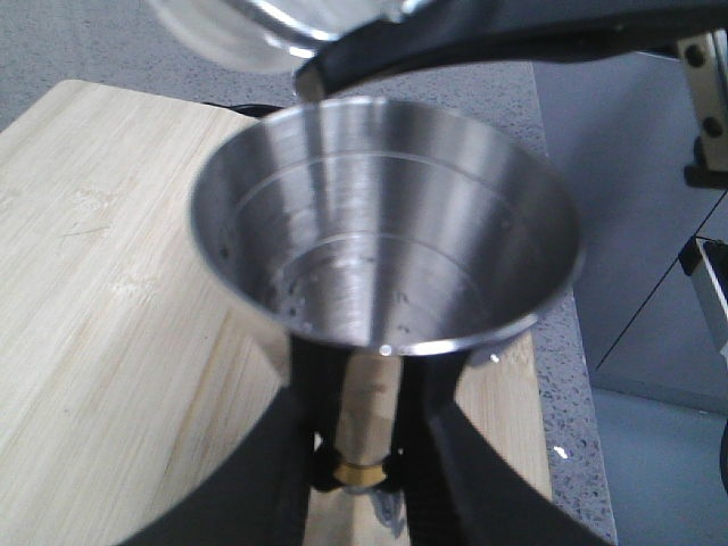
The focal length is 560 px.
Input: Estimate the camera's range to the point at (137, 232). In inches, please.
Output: Approximately 10.1 inches.
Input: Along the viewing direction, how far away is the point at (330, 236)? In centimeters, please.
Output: Roughly 12.4 centimeters from the viewpoint.
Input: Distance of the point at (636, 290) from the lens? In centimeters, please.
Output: The camera is 91.7 centimeters from the point at (636, 290).
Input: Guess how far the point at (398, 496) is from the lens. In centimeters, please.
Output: 7.1 centimeters from the camera.
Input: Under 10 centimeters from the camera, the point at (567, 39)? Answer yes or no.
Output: Yes.
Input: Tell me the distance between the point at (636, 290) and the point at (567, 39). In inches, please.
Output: About 37.0 inches.
